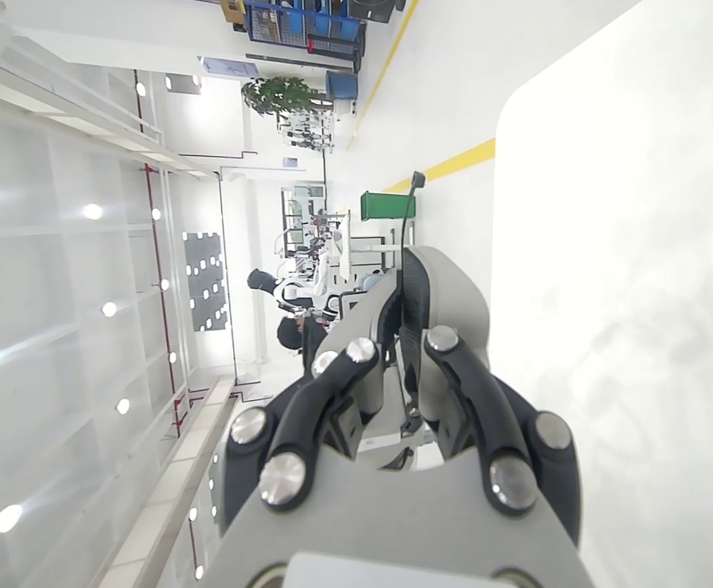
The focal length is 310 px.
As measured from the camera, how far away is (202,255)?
6793mm

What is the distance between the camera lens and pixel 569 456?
2.41 inches

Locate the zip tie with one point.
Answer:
(418, 179)

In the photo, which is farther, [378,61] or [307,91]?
[307,91]

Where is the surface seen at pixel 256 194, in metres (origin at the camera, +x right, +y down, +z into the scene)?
(-2.114, -2.223, 6.802)

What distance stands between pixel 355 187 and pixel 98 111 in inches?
146.72

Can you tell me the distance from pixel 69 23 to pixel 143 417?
5.568m

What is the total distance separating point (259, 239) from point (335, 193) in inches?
78.18

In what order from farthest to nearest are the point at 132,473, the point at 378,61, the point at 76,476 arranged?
the point at 132,473 → the point at 76,476 → the point at 378,61

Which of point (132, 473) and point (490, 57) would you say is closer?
point (490, 57)

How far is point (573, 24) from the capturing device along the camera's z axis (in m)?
0.913

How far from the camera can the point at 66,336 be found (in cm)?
454.5

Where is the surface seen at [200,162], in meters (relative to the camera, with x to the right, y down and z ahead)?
(-3.277, -2.876, 6.808)

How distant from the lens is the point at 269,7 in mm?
3518

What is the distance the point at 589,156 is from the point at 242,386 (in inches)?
298.51

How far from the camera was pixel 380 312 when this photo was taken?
0.106m

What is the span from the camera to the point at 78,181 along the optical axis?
4.747 meters

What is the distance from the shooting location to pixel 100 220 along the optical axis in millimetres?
5103
